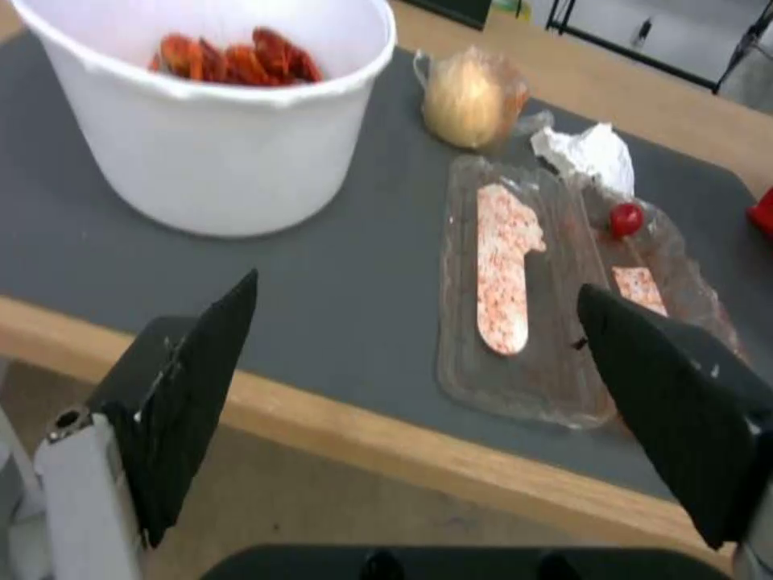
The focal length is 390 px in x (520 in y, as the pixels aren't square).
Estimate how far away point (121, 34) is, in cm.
28.3
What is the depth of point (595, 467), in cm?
23.6
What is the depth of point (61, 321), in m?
0.213
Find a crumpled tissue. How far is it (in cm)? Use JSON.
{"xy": [592, 153], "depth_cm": 41.2}
